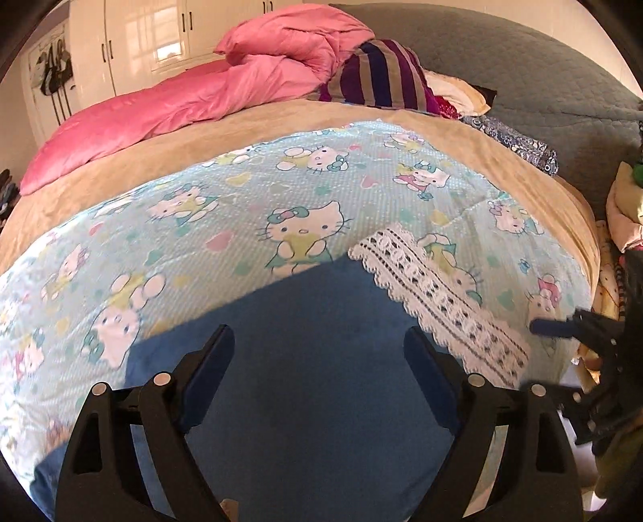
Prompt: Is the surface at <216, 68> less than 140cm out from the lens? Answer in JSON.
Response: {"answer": true}

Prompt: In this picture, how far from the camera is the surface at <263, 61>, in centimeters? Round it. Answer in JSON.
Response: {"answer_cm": 54}

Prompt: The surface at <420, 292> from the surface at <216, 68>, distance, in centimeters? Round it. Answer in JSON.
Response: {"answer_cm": 128}

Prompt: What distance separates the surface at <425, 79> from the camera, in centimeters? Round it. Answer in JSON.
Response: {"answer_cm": 65}

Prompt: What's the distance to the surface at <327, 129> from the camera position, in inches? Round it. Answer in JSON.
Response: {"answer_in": 18}

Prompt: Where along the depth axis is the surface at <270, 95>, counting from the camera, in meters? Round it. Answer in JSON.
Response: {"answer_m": 0.65}

